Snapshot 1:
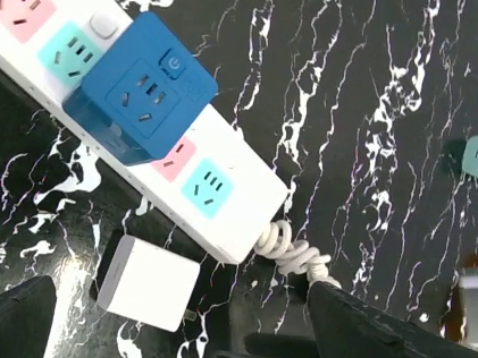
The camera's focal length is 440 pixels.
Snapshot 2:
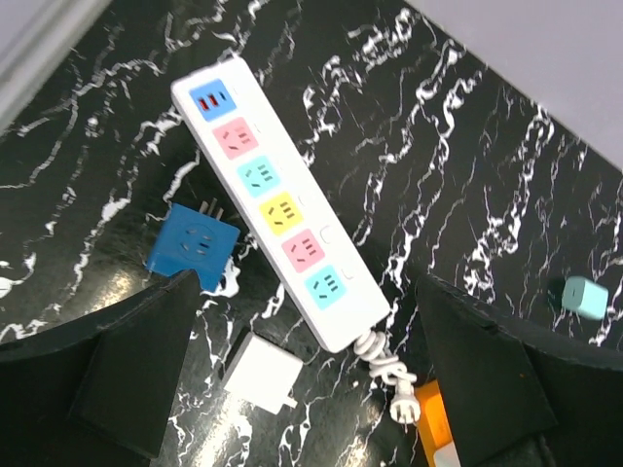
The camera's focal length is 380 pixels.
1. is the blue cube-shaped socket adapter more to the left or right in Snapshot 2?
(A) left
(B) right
A
